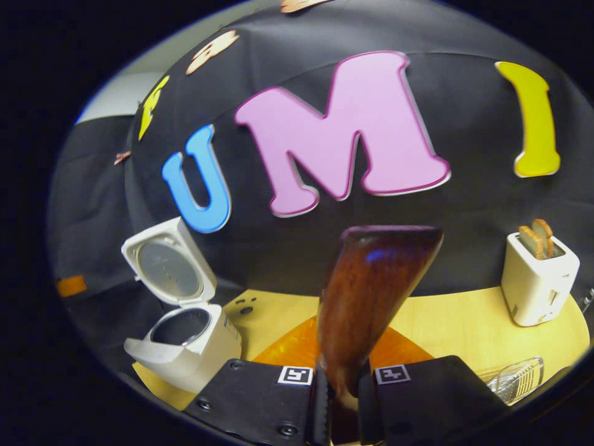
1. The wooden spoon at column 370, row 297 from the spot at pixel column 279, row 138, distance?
391 mm.
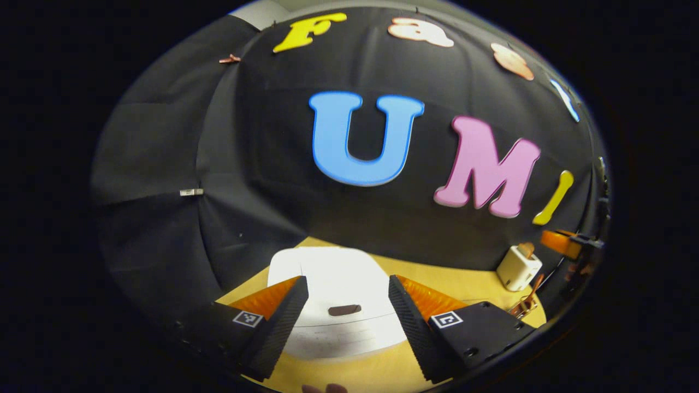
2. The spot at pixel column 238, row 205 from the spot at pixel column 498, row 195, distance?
978 mm.
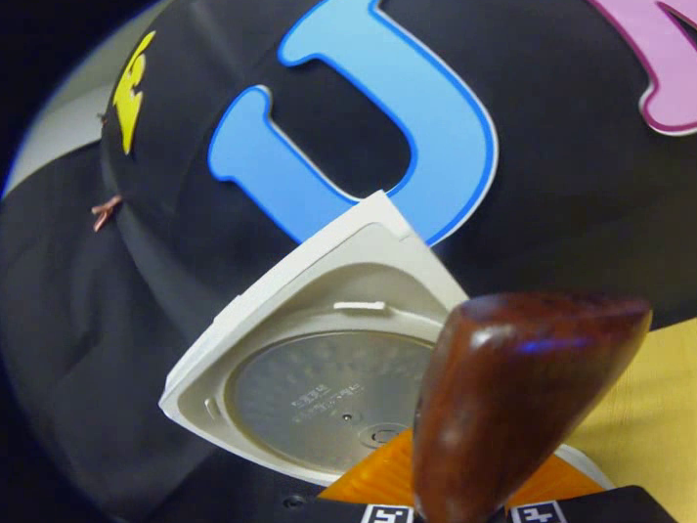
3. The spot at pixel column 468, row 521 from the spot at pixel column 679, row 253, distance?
371 mm.
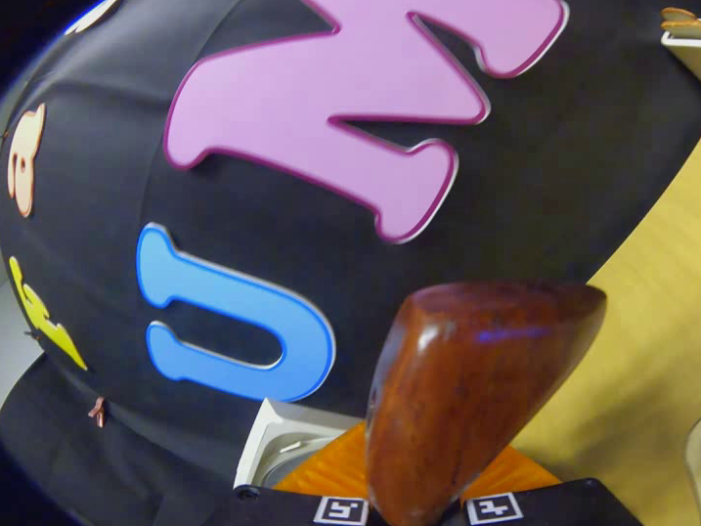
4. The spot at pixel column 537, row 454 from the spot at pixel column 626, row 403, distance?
191 mm.
